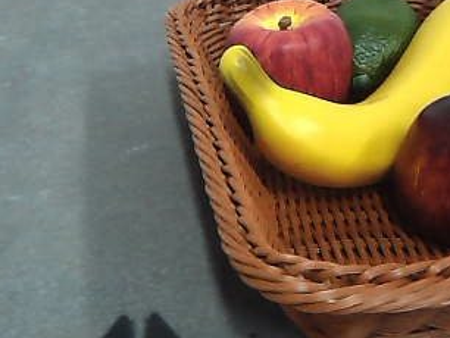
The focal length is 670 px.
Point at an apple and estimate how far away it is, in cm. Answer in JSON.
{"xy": [300, 41], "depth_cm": 33.6}
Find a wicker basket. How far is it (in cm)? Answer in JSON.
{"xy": [366, 287], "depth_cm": 20.5}
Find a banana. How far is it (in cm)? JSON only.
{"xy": [333, 144], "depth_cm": 29.8}
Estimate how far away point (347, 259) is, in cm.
29.1
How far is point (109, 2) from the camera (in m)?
0.64
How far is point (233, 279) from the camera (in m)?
0.30
